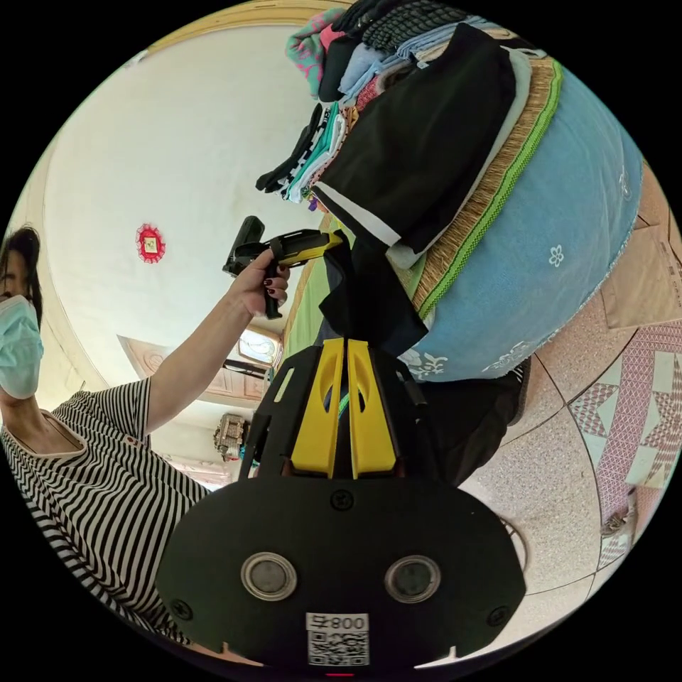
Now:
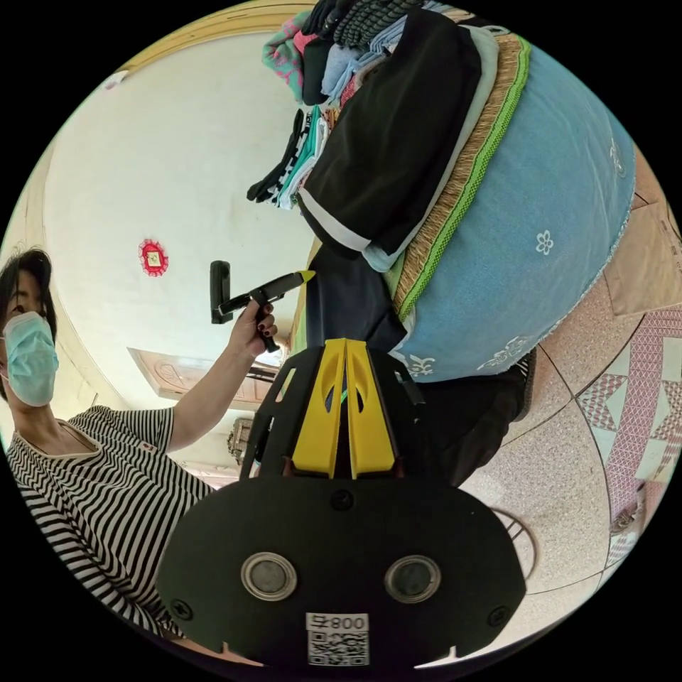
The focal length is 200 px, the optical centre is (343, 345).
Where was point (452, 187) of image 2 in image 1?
[480, 196]
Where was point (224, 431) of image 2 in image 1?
[210, 426]
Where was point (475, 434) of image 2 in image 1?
[479, 434]
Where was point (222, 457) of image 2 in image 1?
[207, 452]
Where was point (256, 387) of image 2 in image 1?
[246, 383]
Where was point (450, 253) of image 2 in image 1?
[474, 257]
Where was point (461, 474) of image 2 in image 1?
[462, 474]
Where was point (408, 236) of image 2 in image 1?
[435, 237]
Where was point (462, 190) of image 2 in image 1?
[490, 200]
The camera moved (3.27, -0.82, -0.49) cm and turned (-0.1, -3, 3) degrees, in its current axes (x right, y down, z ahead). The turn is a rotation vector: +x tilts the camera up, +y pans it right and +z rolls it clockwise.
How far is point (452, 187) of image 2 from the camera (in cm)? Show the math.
Match in image 1: (480, 196)
Lens distortion: too large to triangulate
Depth ≈ 13.1 cm
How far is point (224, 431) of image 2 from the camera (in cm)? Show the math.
Match in image 1: (210, 426)
Lens distortion: too large to triangulate
Depth ≈ 280.3 cm
